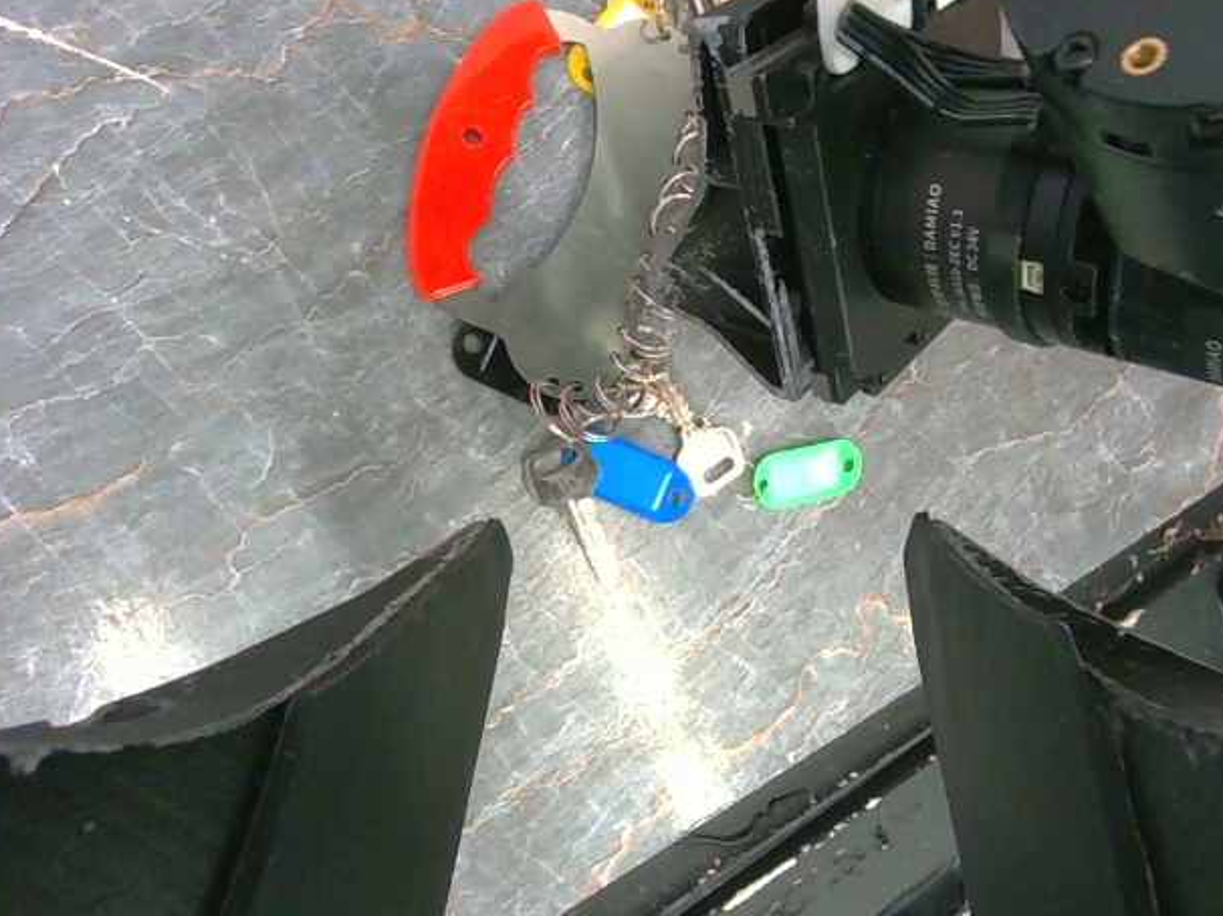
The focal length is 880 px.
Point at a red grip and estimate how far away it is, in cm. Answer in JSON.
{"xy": [487, 93], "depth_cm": 29.9}
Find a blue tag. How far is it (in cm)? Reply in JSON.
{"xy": [642, 483], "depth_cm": 30.6}
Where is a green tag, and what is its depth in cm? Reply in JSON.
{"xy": [802, 477], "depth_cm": 33.4}
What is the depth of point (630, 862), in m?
0.298
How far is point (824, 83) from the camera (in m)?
0.173
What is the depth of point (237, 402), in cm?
26.3
